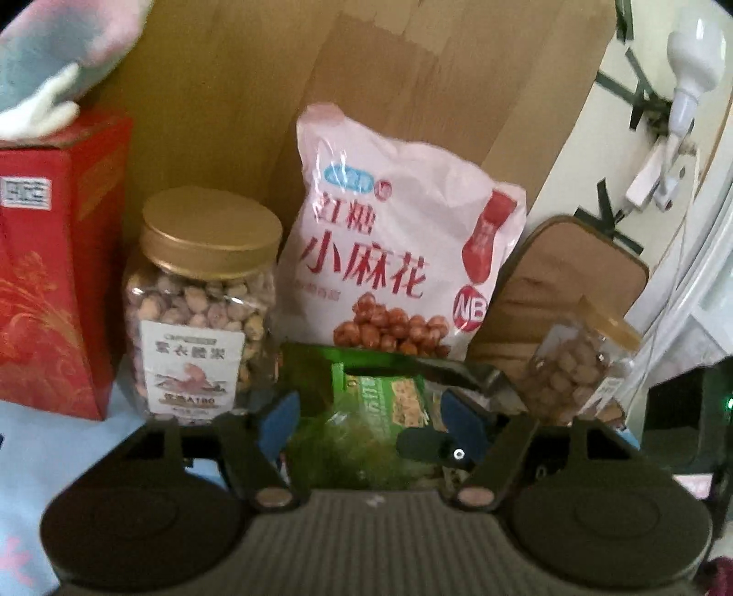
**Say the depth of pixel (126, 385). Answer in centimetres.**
about 21.8 centimetres

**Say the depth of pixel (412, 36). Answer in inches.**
about 7.7 inches

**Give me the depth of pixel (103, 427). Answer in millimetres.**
about 180 millimetres

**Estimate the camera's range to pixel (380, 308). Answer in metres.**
about 0.255 metres

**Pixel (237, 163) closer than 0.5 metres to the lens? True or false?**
true

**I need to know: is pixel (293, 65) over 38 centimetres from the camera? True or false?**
false

